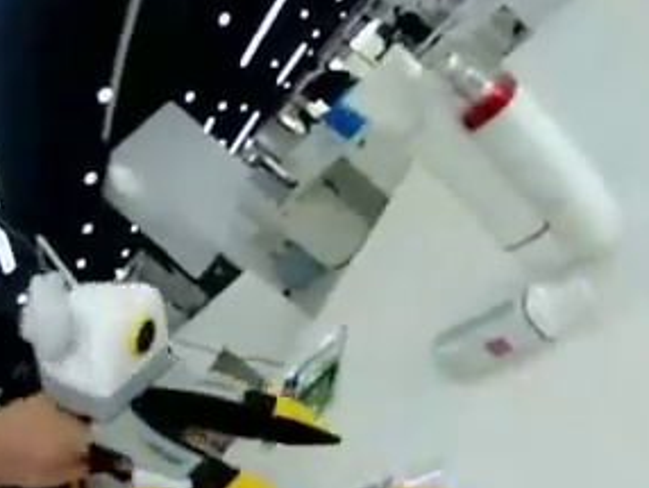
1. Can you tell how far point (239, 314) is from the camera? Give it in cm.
214.6 cm
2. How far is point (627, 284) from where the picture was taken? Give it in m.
0.234 m
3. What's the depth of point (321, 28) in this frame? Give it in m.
5.714 m
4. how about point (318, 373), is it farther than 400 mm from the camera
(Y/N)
Y
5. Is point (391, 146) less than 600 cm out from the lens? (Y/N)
Y
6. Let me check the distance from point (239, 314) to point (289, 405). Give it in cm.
189.9 cm
